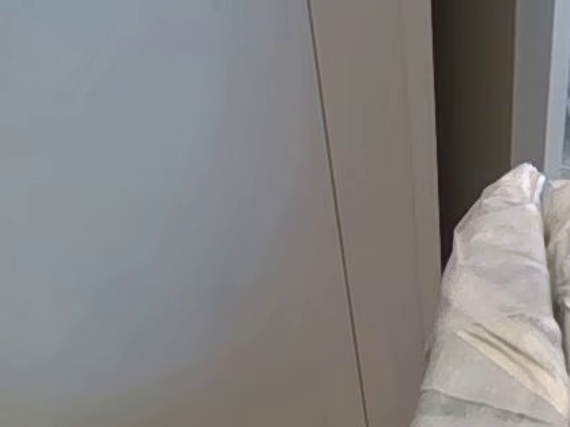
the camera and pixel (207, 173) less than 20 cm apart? No.
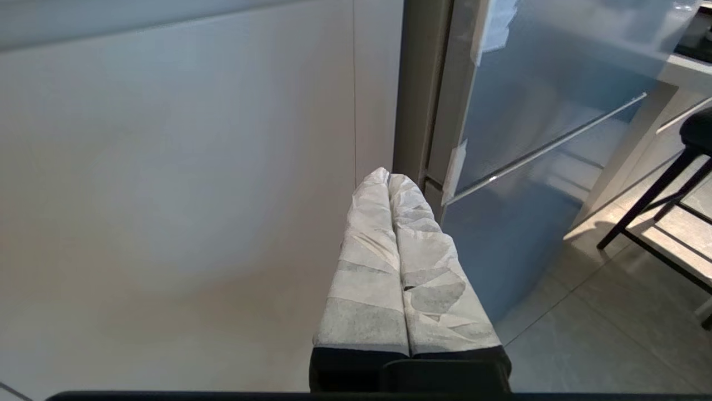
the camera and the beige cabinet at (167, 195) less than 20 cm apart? No.
